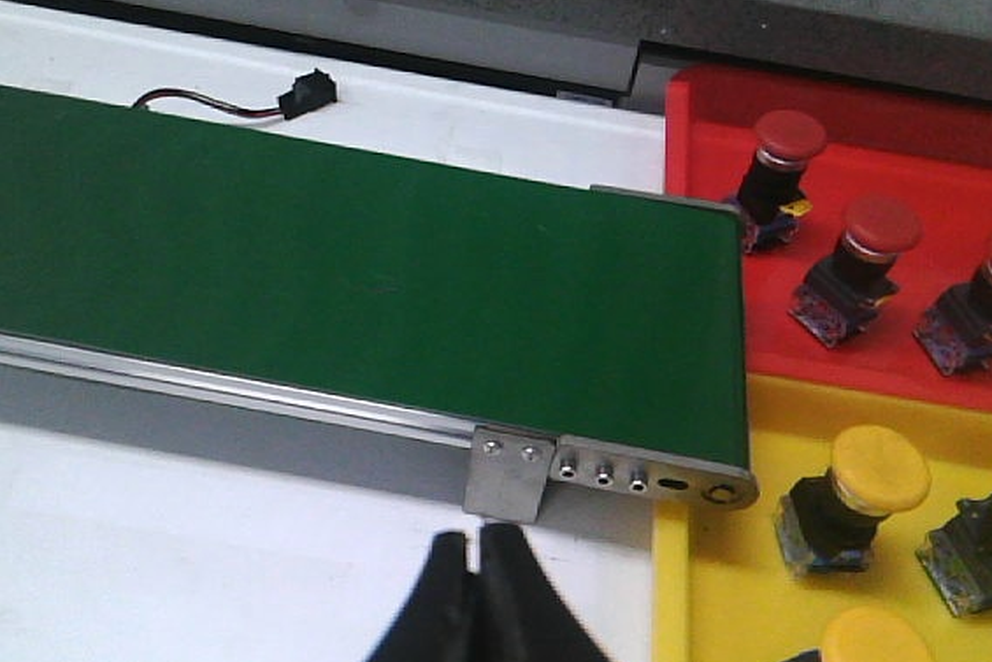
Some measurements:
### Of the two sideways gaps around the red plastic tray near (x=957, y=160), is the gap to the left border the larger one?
yes

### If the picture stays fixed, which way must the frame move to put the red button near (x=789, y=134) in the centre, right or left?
right

